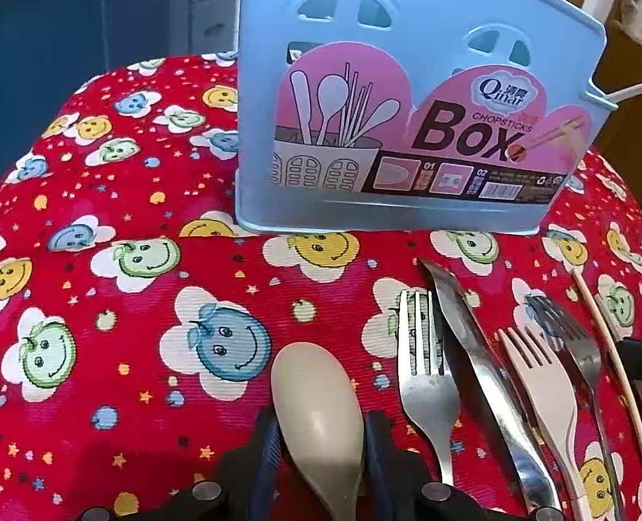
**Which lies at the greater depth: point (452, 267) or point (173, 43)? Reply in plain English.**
Out of point (452, 267) and point (173, 43), the one further from the camera is point (173, 43).

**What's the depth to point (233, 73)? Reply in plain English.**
As far as I can tell, point (233, 73) is 30.0 cm from the camera.

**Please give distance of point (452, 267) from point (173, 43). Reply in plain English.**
A string stretched from point (452, 267) to point (173, 43) would measure 95.8 cm.

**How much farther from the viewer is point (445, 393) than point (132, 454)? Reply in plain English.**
Point (445, 393) sits deeper in the scene than point (132, 454), by 2.8 cm.

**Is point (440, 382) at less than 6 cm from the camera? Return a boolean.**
False

